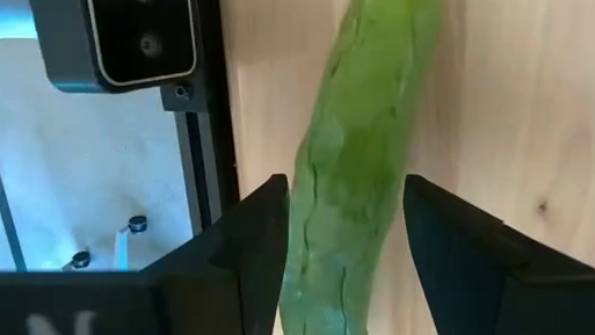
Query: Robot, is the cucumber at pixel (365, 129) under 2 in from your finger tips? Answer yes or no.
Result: yes
